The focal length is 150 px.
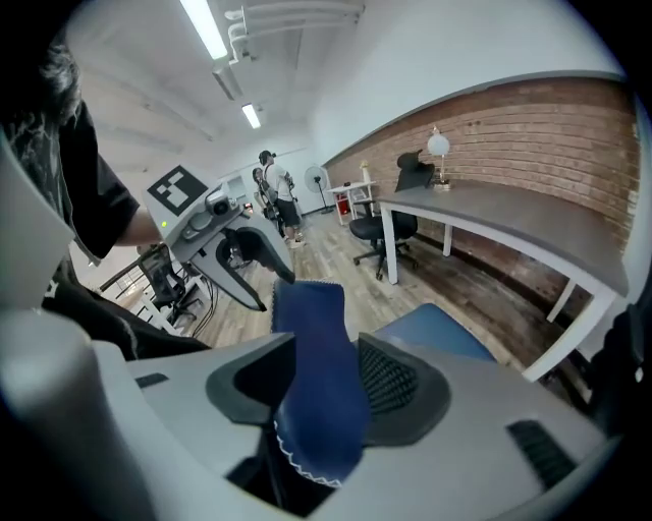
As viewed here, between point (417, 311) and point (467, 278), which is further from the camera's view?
point (467, 278)

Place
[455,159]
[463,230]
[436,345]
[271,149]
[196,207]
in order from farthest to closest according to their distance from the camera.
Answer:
[271,149], [463,230], [455,159], [436,345], [196,207]

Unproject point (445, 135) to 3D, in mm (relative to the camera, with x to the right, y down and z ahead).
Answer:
(942, -993, 841)

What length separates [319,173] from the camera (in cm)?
385.0

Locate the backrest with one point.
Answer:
[311,314]

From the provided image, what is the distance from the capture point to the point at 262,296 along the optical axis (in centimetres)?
157.4

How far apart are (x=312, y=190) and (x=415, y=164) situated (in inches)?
133.24

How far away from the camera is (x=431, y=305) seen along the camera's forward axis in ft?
1.76

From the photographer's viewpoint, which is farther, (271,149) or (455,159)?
(271,149)

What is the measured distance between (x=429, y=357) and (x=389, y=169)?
2.19 m

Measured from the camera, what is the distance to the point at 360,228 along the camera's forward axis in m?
1.30

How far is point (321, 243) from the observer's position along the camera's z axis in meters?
2.42

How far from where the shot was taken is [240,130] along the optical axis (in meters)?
3.15

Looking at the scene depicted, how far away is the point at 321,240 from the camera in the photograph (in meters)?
2.54

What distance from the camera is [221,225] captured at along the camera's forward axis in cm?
16.5

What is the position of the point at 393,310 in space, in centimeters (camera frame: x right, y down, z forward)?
(46.7, 36.6, 101.2)

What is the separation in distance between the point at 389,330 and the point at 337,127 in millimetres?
3056

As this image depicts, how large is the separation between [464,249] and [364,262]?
99.9cm
